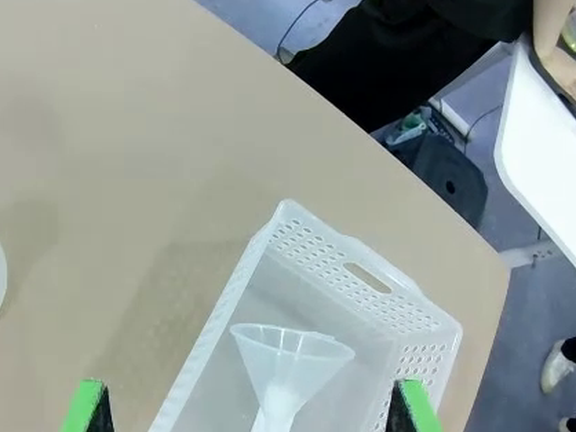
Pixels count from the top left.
Of the surface at (46, 376) and the surface at (460, 95), the lower depth value goes to the surface at (46, 376).
Depth-wise, of the surface at (72, 266) and the surface at (379, 388), the nearer is the surface at (72, 266).
The range from the camera to the surface at (196, 282) is 0.411 metres.
Between the surface at (50, 303) and the surface at (473, 57), the greater distance from the camera belongs to the surface at (473, 57).
As the crow flies, the surface at (460, 95) to the surface at (473, 57) is 1.304 metres.
The distance of the surface at (379, 388) from the surface at (196, 282) is about 0.212 metres.
